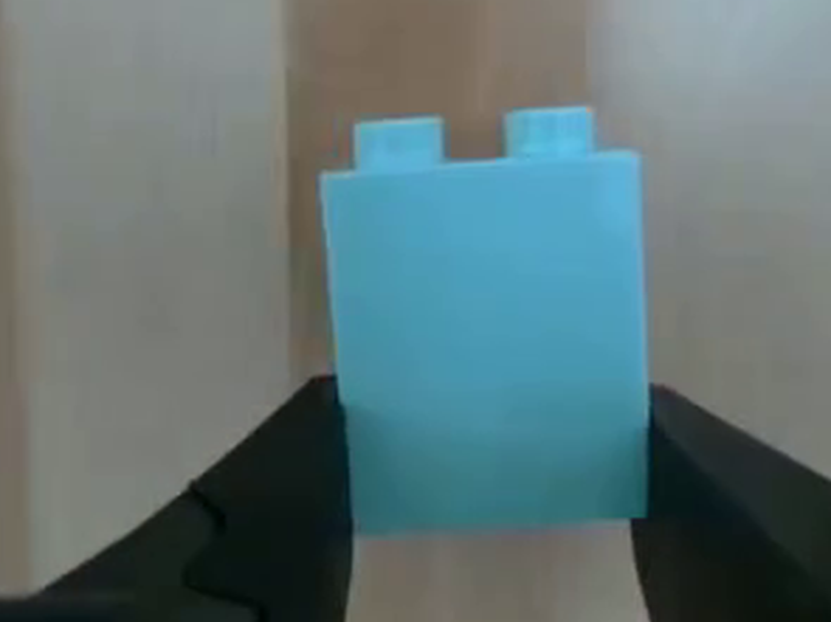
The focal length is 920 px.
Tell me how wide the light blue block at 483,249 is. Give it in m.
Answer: 0.030
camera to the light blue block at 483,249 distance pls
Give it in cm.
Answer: 8.9
